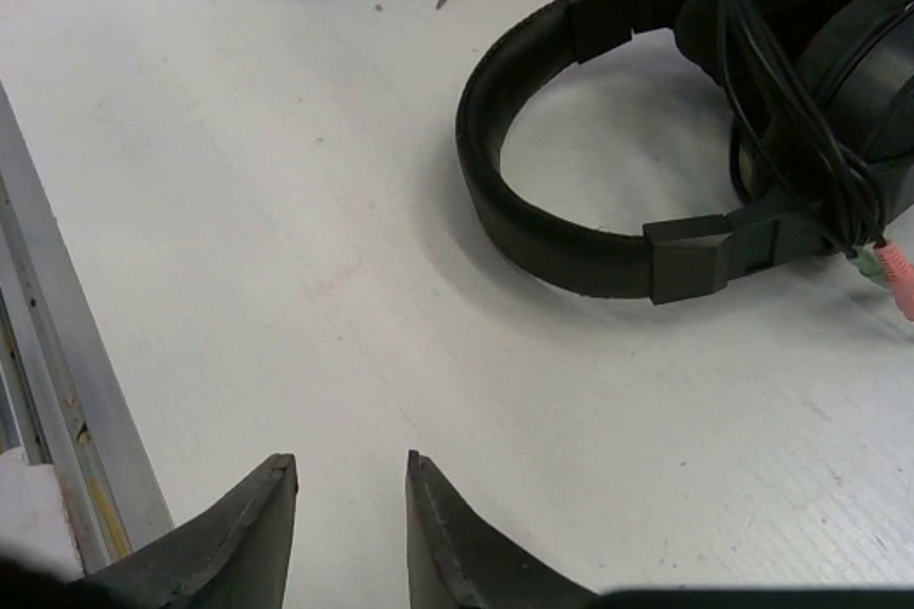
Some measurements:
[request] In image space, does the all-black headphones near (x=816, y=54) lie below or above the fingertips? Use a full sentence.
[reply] In the picture, the all-black headphones near (x=816, y=54) is above the fingertips.
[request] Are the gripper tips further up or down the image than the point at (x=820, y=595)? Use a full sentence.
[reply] The gripper tips are further up in the image.
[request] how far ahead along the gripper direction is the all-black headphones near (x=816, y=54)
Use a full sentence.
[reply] Counting only the direction the gripper points, the all-black headphones near (x=816, y=54) is ahead of the jaw tips by 132 millimetres.
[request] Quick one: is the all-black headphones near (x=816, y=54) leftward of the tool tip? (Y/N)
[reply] N
